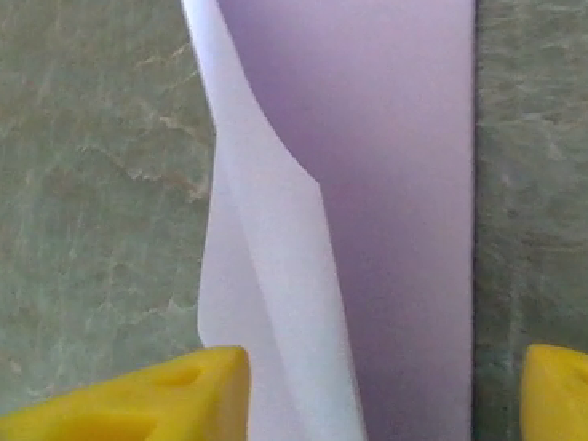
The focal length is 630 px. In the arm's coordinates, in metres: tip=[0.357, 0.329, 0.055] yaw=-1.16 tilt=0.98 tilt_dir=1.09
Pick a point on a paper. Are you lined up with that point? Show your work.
Paper: pixel (337, 61)
Spot straight below the gripper: (509, 359)
Gap right in the image ≈ -0.044 m
Gap up in the image ≈ 0.071 m
Image right, in the arm's axes = (cos(yaw), sin(yaw)) = (cos(-1.16), sin(-1.16)) = (0.399, -0.917)
Image up, in the arm's axes = (-sin(yaw), cos(yaw)) = (0.917, 0.399)
Move = gap right × image right + gap up × image up = -0.044 × (0.399, -0.917) + 0.071 × (0.917, 0.399) = (0.048, 0.069) m
Target = tip + move = (0.357, 0.329) + (0.048, 0.069) = (0.405, 0.398) m
Distance to move = √(0.048² + 0.069²) = 0.084 m
Lined up (within 0.02 m)? 0.084 ≥ 0.02, so no
